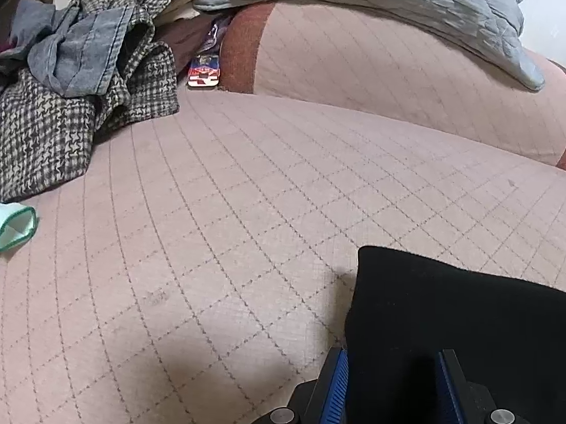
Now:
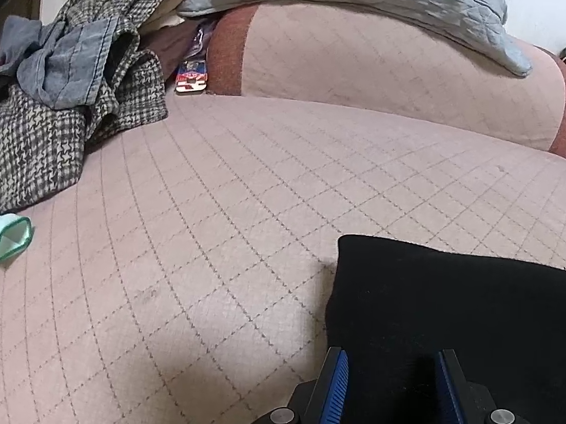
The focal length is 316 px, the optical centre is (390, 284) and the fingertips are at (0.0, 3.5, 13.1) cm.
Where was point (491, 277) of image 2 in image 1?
[499, 294]
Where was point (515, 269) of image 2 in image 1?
[522, 288]
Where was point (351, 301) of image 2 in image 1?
[366, 313]
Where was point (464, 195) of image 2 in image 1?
[475, 209]
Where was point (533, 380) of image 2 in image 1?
[543, 400]
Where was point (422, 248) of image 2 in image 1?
[434, 262]
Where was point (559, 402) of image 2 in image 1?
[565, 421]
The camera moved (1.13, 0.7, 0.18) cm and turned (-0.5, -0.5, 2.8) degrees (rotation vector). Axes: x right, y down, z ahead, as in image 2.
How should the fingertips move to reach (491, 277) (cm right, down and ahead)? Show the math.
In image 1: (499, 294)
Lens distortion: too large to triangulate
Depth: about 16.9 cm
Right of the camera: about 5.6 cm
Down from the camera: about -0.4 cm
From the fingertips = (right, down, depth) - fingertips = (5.6, -0.4, 16.9) - (0.0, 3.5, 13.1) = (5.6, -3.9, 3.8) cm
Would closing now pinch that exact spot? no
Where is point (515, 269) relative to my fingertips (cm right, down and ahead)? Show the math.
In image 1: (522, 288)
Lens distortion: too large to triangulate
Depth: about 17.5 cm
Right of the camera: about 7.3 cm
Down from the camera: about -0.8 cm
From the fingertips = (right, down, depth) - fingertips = (7.3, -0.8, 17.5) - (0.0, 3.5, 13.1) = (7.3, -4.3, 4.4) cm
Would closing now pinch that exact spot? no
